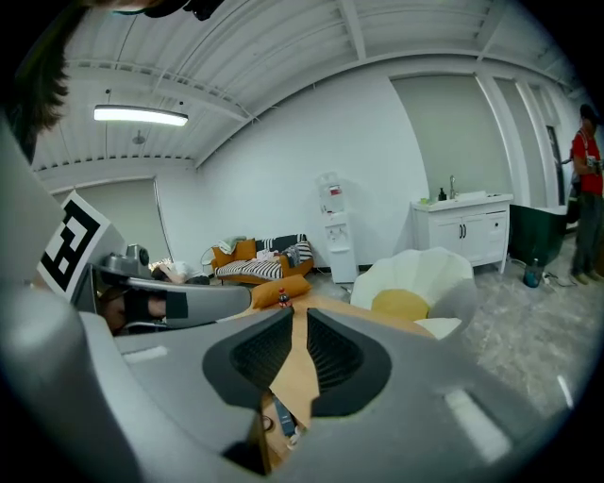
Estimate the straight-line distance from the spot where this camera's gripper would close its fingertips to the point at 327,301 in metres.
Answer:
0.686

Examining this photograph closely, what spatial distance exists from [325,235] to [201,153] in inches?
126.04

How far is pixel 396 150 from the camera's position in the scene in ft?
4.141

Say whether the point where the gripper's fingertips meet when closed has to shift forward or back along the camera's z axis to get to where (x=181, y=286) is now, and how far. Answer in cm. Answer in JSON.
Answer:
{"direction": "back", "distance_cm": 2.3}

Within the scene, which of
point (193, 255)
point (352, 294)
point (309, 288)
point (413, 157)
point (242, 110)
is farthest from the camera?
point (193, 255)

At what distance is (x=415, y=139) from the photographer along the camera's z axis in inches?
44.39

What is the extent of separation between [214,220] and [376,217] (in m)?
3.131

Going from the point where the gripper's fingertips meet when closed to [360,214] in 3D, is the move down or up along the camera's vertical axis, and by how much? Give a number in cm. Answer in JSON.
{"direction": "up", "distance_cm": 35.1}

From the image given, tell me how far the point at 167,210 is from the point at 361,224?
349.6 cm

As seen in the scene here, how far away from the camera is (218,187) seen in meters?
2.644

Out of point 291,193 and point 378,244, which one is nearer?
point 378,244

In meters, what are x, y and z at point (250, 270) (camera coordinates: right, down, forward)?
(-0.648, 0.420, 1.846)

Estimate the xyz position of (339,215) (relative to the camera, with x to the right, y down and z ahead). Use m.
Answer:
(0.435, -0.254, 1.487)

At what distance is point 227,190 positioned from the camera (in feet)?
8.305

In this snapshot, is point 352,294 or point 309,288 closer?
point 309,288

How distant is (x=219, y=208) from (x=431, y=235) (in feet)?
11.172

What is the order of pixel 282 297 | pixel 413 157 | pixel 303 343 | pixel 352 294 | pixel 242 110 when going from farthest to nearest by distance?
1. pixel 242 110
2. pixel 413 157
3. pixel 352 294
4. pixel 282 297
5. pixel 303 343

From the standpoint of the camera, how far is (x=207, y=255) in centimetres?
286.4

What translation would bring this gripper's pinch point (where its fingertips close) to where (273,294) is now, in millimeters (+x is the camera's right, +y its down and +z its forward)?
(-134, 257, 650)

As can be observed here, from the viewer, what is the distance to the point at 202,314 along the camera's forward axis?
8.6 centimetres

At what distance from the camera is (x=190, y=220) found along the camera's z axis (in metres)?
2.667

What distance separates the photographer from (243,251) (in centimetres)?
240.1

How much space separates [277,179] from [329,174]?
85.5 centimetres

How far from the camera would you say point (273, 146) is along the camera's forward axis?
6.246 ft

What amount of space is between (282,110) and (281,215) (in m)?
1.604

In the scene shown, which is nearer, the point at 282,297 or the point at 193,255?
the point at 282,297

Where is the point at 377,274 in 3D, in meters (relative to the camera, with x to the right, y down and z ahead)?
(0.654, 0.300, 1.087)
